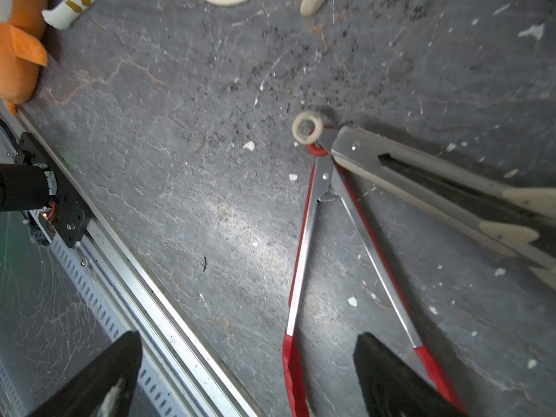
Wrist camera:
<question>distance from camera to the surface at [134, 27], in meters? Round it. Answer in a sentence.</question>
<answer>The surface at [134, 27] lies at roughly 0.26 m from the camera.</answer>
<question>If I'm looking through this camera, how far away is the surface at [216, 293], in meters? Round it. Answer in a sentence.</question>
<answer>The range from the camera to the surface at [216, 293] is 0.25 m.</answer>
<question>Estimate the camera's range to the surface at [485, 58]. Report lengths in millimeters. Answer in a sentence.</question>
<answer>In this image, the depth of the surface at [485, 58] is roughly 171 mm.</answer>
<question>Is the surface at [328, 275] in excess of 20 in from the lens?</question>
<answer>No</answer>
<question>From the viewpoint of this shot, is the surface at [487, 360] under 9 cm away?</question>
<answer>No</answer>
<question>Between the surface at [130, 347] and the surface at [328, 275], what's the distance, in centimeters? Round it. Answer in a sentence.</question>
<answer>Going straight from the surface at [130, 347] to the surface at [328, 275] covers 17 cm.</answer>
